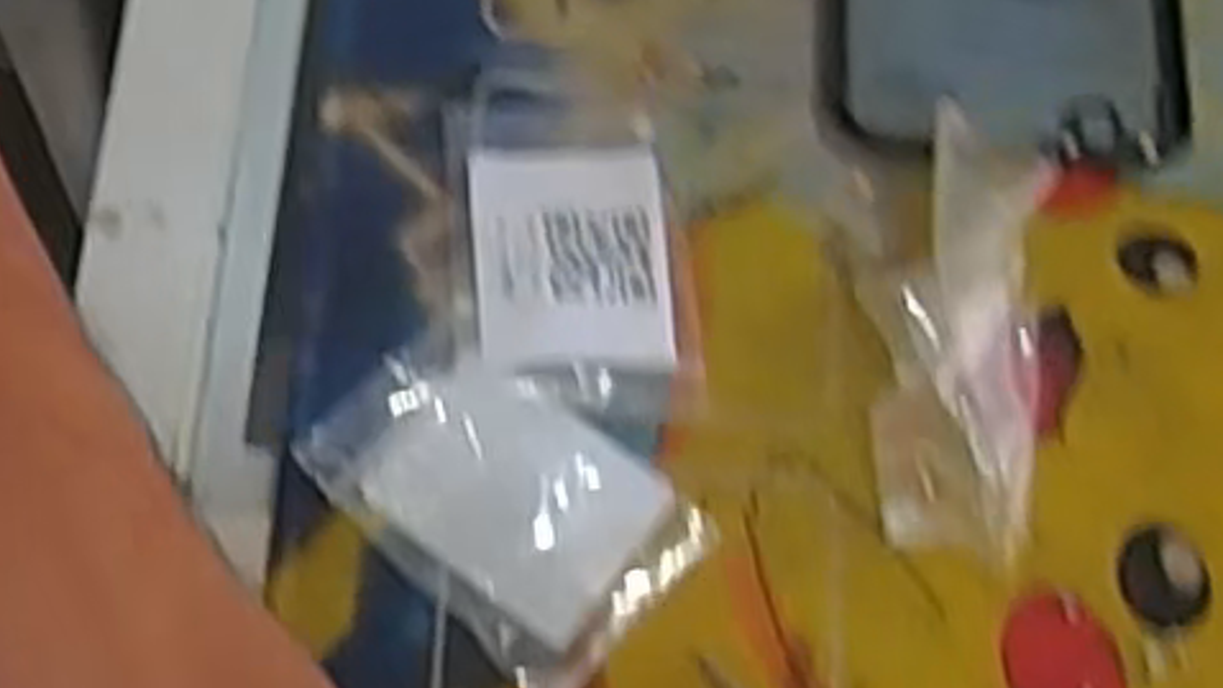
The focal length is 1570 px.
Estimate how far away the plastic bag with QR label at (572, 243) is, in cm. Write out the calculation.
Endpoints: (556, 107), (589, 407)
Physical size ≈ 6.2 cm
Size in the image = √((589 − 556)² + (407 − 107)²) = 302 px
Distance = focal length × physical size ÷ size in the image = 1570 × 6.2 ÷ 302 = 32.2 cm
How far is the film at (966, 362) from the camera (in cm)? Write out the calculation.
Endpoints: (954, 107), (919, 551)
Physical size ≈ 8.8 cm
Size in the image = √((954 − 919)² + (551 − 107)²) = 445 px
Distance = focal length × physical size ÷ size in the image = 1570 × 8.8 ÷ 445 = 31.0 cm
